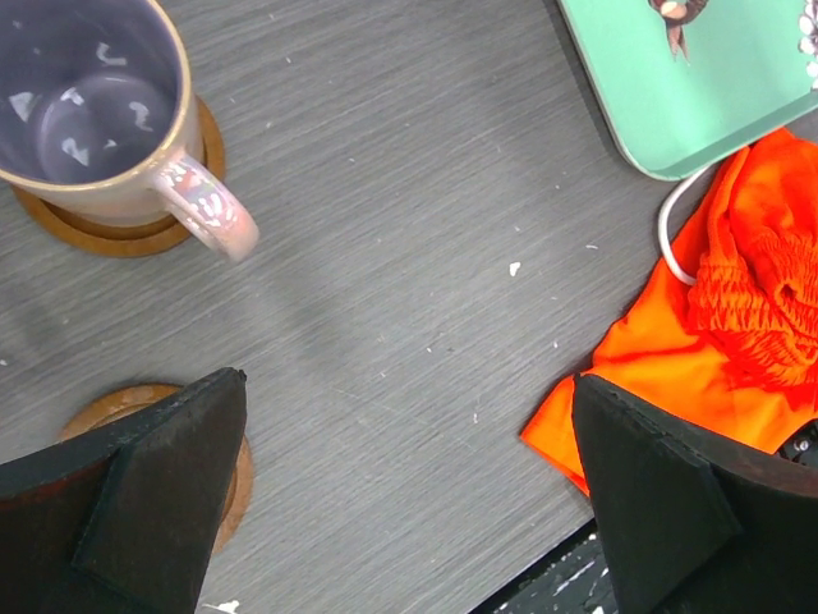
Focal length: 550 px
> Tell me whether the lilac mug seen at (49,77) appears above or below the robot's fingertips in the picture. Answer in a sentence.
The lilac mug seen at (49,77) appears above the robot's fingertips in the picture.
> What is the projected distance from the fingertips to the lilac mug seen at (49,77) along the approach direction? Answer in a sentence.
In the pointing direction, the distance still to close between the jaws and the lilac mug seen at (49,77) is 17.7 cm.
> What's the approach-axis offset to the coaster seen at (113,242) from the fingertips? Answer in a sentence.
The fingertips would draw even with the coaster seen at (113,242) after a forward move of 13.8 cm.
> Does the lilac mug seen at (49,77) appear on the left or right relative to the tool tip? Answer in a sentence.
For alignment with the lilac mug seen at (49,77), the direction of travel is left.
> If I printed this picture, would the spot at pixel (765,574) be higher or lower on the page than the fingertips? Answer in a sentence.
The spot at pixel (765,574) is lower in the picture.
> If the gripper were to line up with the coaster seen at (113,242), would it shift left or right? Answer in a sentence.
To center on the coaster seen at (113,242), the arm must translate left.
